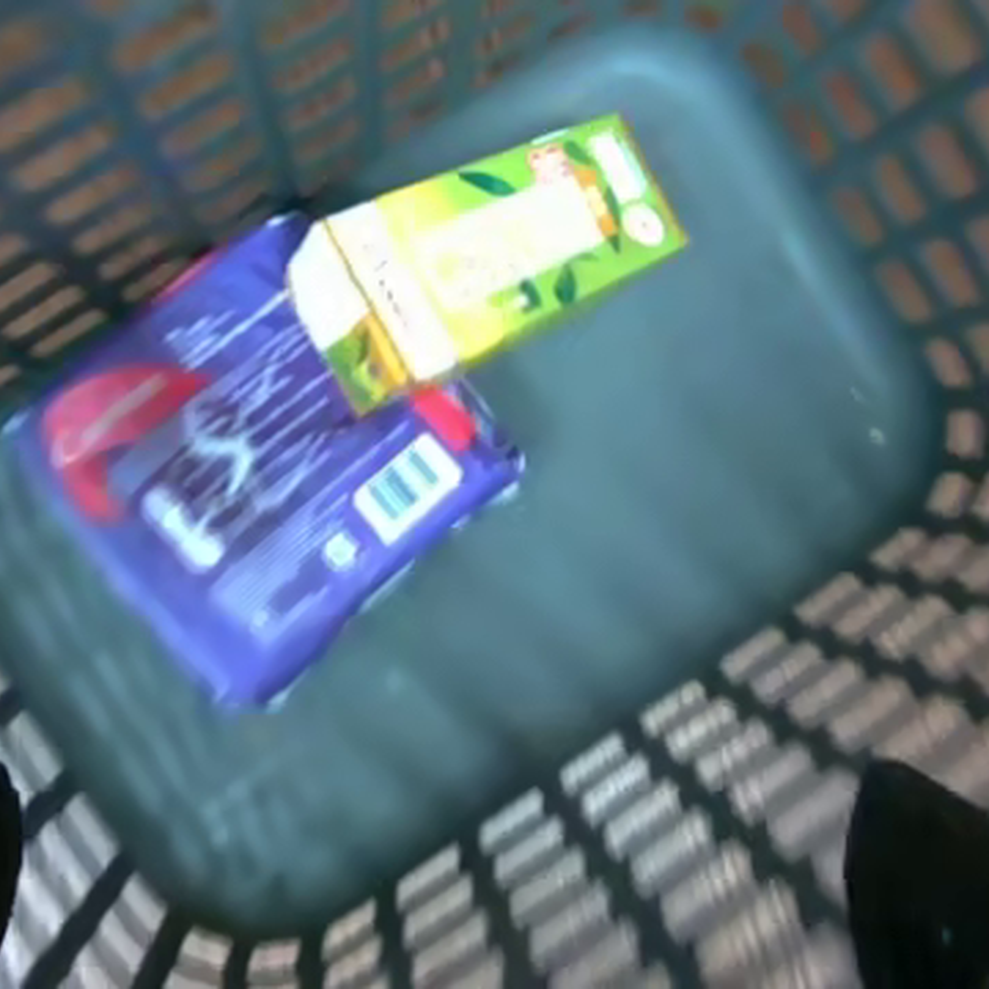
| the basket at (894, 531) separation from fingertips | 30.4 centimetres |
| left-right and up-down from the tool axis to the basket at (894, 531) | 18.1 centimetres right, then 8.8 centimetres down |
